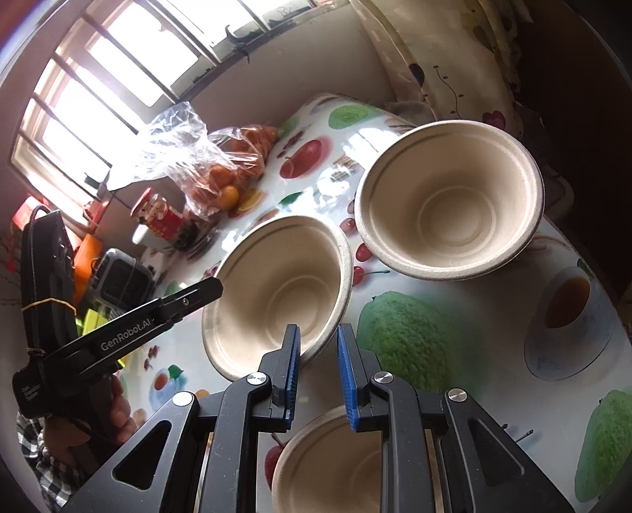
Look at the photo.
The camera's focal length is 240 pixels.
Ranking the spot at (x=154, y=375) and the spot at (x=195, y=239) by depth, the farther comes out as the spot at (x=195, y=239).
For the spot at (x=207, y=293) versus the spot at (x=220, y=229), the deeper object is the spot at (x=220, y=229).
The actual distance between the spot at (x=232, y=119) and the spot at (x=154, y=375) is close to 22.3 inches.
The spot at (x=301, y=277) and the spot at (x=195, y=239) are 12.6 inches apart.
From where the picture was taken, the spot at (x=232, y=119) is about 19.0 inches away.
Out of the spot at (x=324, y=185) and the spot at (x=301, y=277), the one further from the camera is the spot at (x=324, y=185).
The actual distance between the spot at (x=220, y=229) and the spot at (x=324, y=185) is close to 7.9 inches.
